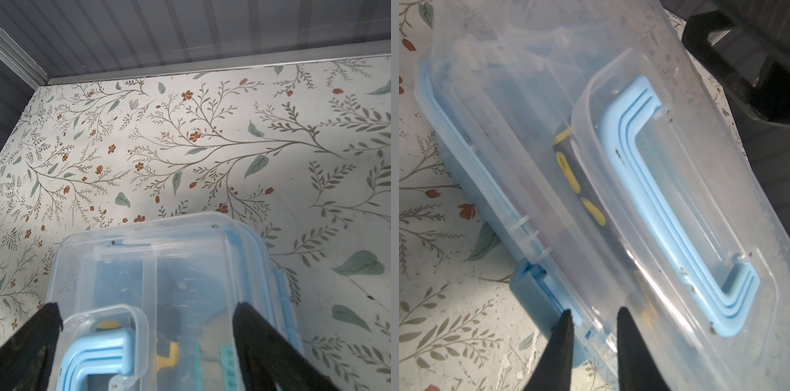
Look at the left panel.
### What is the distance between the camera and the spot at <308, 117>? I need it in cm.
Roughly 27 centimetres from the viewpoint.

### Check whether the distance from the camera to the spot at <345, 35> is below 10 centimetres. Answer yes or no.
no

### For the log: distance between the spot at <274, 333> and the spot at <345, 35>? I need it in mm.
About 353 millimetres apart.

